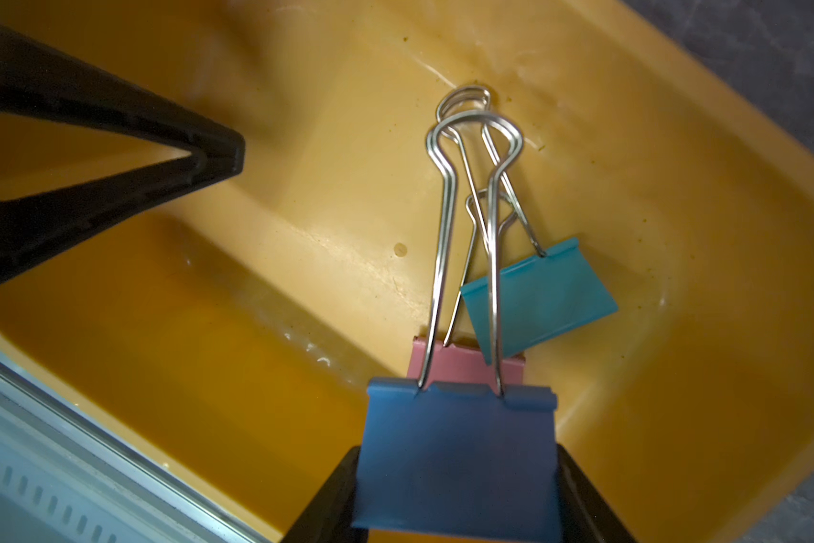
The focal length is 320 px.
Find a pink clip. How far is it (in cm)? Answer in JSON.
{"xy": [457, 365], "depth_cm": 15.2}
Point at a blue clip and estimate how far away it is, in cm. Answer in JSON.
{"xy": [457, 467], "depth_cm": 8.0}
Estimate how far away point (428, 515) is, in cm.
7.6
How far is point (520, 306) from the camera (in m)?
0.13
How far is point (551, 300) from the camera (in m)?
0.13
